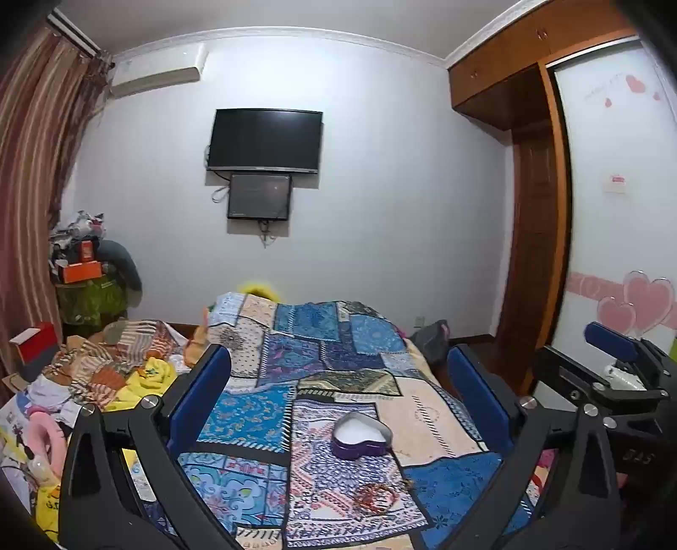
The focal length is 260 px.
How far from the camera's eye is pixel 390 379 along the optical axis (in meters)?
0.600

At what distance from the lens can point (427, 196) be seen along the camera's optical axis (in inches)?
71.45

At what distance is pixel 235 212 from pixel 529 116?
237.1cm

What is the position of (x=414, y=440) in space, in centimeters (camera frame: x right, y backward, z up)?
(13.6, -38.6, -30.4)

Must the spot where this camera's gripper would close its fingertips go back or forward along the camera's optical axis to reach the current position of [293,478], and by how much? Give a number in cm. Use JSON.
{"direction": "forward", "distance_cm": 15.9}

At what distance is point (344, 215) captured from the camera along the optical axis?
5.642ft

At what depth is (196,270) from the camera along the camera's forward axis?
157.7 centimetres

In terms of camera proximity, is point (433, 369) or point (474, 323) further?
point (474, 323)

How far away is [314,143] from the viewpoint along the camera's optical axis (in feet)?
4.996

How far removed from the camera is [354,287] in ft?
6.005

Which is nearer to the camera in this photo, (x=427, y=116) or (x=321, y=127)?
(x=321, y=127)

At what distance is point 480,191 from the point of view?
1.906 meters

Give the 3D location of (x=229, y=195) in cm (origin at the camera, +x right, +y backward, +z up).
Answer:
(-68.7, -147.5, 48.4)

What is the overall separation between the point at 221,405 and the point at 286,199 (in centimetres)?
134.0

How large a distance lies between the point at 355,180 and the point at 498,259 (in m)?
1.479

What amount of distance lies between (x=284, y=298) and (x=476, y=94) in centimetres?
207.3

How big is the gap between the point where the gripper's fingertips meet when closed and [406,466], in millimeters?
341

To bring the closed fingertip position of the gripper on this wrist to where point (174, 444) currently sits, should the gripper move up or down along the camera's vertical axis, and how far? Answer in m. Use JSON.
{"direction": "down", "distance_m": 0.020}

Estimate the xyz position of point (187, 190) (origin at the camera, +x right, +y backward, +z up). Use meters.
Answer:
(-1.016, -1.474, 0.551)

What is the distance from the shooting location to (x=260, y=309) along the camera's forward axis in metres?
0.993

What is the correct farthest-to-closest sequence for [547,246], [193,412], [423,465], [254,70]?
[547,246] > [254,70] > [423,465] > [193,412]

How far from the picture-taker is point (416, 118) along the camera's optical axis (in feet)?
5.552

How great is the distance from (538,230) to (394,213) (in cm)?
121.5

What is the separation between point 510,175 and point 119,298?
333.6 cm

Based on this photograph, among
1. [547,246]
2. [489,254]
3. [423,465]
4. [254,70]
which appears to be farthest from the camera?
[489,254]

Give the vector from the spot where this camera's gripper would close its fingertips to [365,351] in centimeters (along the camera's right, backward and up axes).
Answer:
(9.7, -77.7, -25.1)

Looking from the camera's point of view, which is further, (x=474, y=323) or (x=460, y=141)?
(x=474, y=323)
